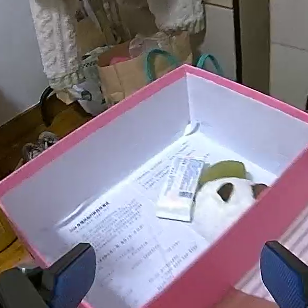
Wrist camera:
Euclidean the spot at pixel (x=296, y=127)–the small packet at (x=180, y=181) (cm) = 14.7
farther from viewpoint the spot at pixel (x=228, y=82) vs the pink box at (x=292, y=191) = spot at pixel (x=228, y=82)
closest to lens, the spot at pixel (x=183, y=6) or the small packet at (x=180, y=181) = small packet at (x=180, y=181)
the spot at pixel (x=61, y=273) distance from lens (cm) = 10.8
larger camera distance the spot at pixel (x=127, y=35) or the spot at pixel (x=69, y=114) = spot at pixel (x=69, y=114)
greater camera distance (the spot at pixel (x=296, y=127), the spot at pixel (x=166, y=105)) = spot at pixel (x=166, y=105)
